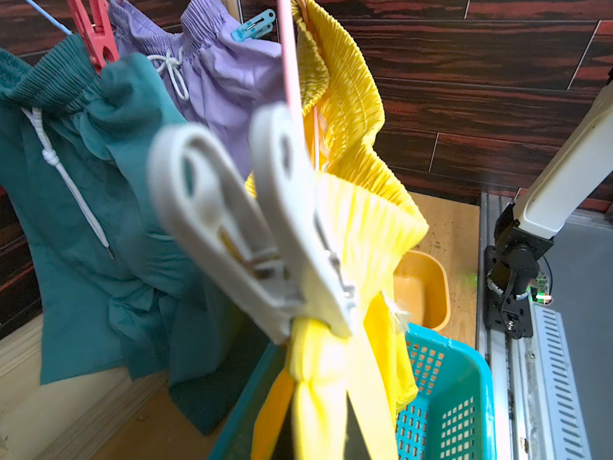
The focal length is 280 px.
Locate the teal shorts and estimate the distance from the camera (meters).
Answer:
[78, 188], 0.324 meters

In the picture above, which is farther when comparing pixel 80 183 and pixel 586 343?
pixel 586 343

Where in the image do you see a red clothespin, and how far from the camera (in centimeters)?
[95, 29], 21.5 centimeters

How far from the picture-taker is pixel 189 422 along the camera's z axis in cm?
39.8

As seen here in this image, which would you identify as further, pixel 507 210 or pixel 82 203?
pixel 507 210

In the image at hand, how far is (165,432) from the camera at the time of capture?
0.391m

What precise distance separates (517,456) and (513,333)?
0.545 ft

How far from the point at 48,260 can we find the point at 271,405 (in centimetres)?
51.6

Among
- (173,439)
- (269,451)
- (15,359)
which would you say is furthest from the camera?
(15,359)

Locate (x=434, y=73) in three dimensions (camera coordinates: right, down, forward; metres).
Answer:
(0.293, -0.335, 0.627)

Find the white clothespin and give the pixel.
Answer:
(251, 232)

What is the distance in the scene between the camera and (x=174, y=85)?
0.381m

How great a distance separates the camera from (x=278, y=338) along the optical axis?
0.249ft

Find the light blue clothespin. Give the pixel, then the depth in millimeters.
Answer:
(254,26), 323 millimeters

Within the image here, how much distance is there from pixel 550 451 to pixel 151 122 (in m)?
0.557

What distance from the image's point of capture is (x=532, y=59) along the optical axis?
539mm

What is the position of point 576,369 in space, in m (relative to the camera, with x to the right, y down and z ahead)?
(0.409, 0.198, 0.413)

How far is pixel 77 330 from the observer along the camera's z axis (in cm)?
45.3

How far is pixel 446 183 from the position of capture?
2.492 ft

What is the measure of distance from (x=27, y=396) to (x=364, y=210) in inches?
23.64

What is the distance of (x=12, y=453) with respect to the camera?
0.379 metres
